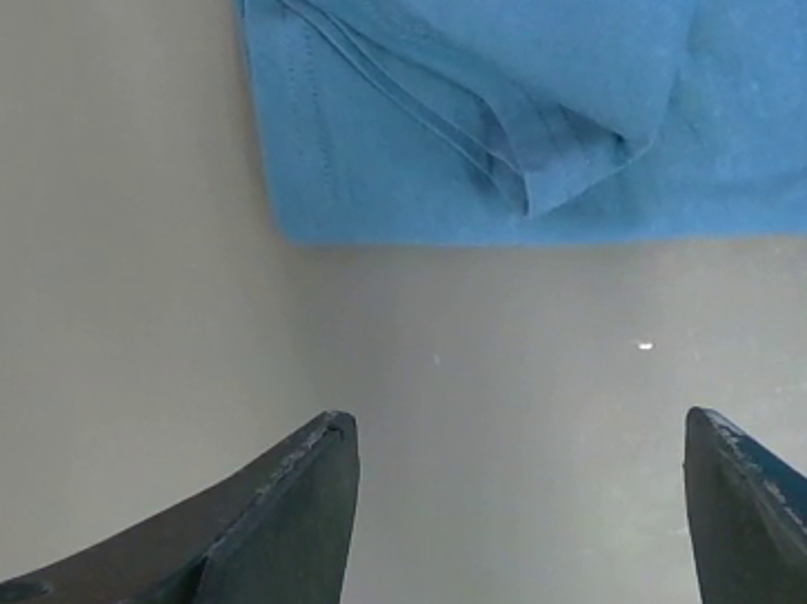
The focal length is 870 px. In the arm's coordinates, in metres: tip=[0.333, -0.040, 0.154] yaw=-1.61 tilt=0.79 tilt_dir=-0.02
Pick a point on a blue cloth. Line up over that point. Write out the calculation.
Blue cloth: at (548, 14)
Where the gripper would land: (532, 346)
Error right in the picture ~ 0.005 m
Error up in the picture ~ 0.096 m
Picture right, in the arm's axes = (cos(yaw), sin(yaw)) = (cos(-1.61), sin(-1.61)) = (-0.039, -0.999)
Picture up, in the arm's axes = (-sin(yaw), cos(yaw)) = (0.999, -0.039)
Move = error right * picture right + error up * picture up = 0.005 * (-0.039, -0.999) + 0.096 * (0.999, -0.039) = (0.096, -0.009) m
Target = tip + move = (0.333, -0.040) + (0.096, -0.009) = (0.429, -0.049) m
Distance to move = sqrt(0.096**2 + (-0.009)**2) = 0.096 m
Already lined up (within 0.02 m)? 0.096 >= 0.02, so no
